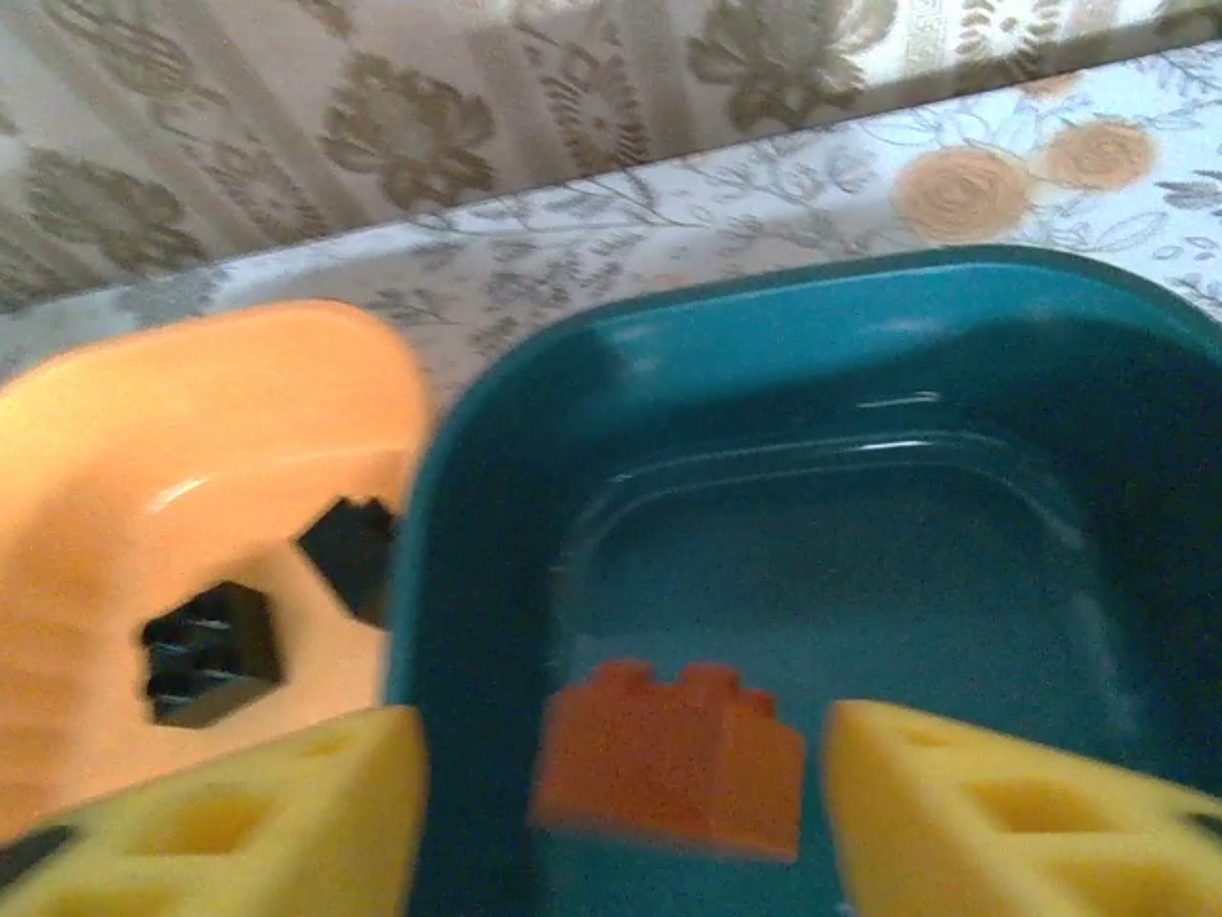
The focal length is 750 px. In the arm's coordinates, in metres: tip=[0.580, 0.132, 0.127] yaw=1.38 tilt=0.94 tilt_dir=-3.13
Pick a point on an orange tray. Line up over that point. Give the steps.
Orange tray: at (172, 453)
Going straight down, the gripper lands at: (734, 787)
Gap right in the image ≈ -0.174 m
Gap up in the image ≈ 0.107 m
Image right, in the arm's axes = (cos(yaw), sin(yaw)) = (cos(1.38), sin(1.38)) = (0.190, 0.982)
Image up, in the arm's axes = (-sin(yaw), cos(yaw)) = (-0.982, 0.190)
Move = gap right × image right + gap up × image up = -0.174 × (0.190, 0.982) + 0.107 × (-0.982, 0.190) = (-0.138, -0.151) m
Target = tip + move = (0.580, 0.132) + (-0.138, -0.151) = (0.442, -0.019) m
Distance to move = √((-0.138)² + (-0.151)²) = 0.205 m
Lined up already (within 0.02 m)? 0.205 ≥ 0.02, so no
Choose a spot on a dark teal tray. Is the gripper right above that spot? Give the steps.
Dark teal tray: at (913, 478)
Going straight down, the gripper lands at: (734, 787)
Gap right in the image ≈ 0.053 m
Gap up in the image ≈ 0.072 m
Image right, in the arm's axes = (cos(yaw), sin(yaw)) = (cos(1.38), sin(1.38)) = (0.190, 0.982)
Image up, in the arm's axes = (-sin(yaw), cos(yaw)) = (-0.982, 0.190)
Move = gap right × image right + gap up × image up = 0.053 × (0.190, 0.982) + 0.072 × (-0.982, 0.190) = (-0.061, 0.066) m
Target = tip + move = (0.580, 0.132) + (-0.061, 0.066) = (0.519, 0.198) m
Distance to move = √((-0.061)² + 0.066²) = 0.090 m
Lined up (within 0.02 m)? 0.090 ≥ 0.02, so no
